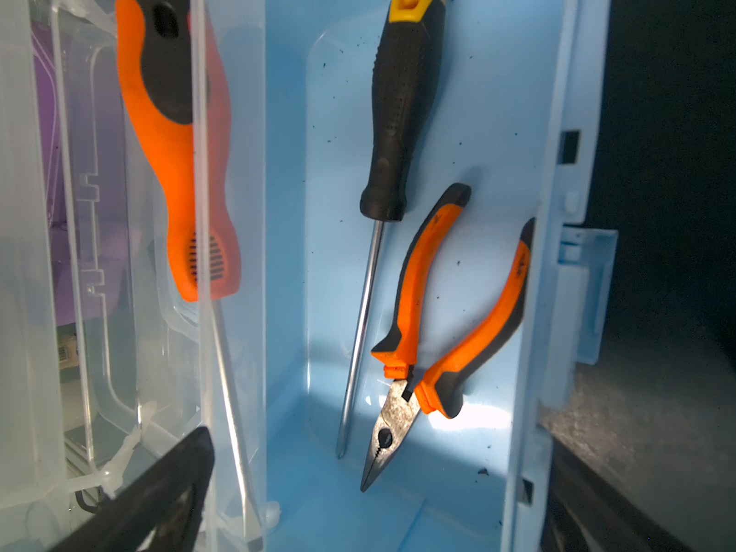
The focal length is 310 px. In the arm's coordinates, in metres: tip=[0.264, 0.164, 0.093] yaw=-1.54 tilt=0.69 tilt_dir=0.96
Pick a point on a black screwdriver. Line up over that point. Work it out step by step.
Black screwdriver: pixel (409, 50)
Spot straight below the gripper: (433, 375)
Gap right in the picture ≈ -0.011 m
Gap up in the picture ≈ 0.140 m
Picture right, in the arm's axes = (cos(yaw), sin(yaw)) = (cos(-1.54), sin(-1.54)) = (0.031, -1.000)
Picture up, in the arm's axes = (-sin(yaw), cos(yaw)) = (1.000, 0.031)
Move = gap right × picture right + gap up × picture up = -0.011 × (0.031, -1.000) + 0.140 × (1.000, 0.031) = (0.140, 0.015) m
Goal = tip + move = (0.264, 0.164) + (0.140, 0.015) = (0.404, 0.179) m
Length of the move = √(0.140² + 0.015²) = 0.141 m
Lined up already (within 0.02 m)? 0.141 ≥ 0.02, so no
